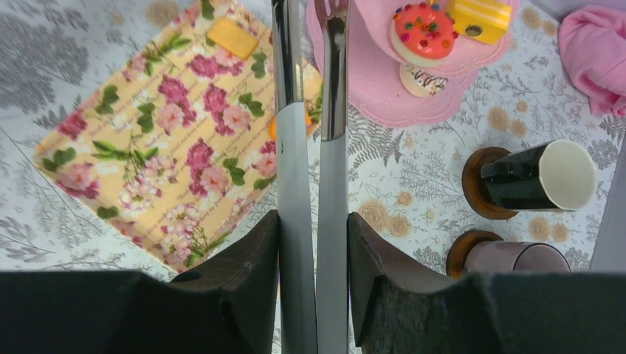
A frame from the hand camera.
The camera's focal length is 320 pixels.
**Question:** What are the coordinates, in centimetres, of the small orange toy cake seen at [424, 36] in a camera-centered frame with axes x right, y up, z forward?
**Answer:** (10.7, 14.2, 31.3)

**Question:** Please state where the black mug is relative to the camera as three numbers (x, y, z) in centimetres, using axes x right, y up, z forward.
**Answer:** (24.7, 0.2, 34.9)

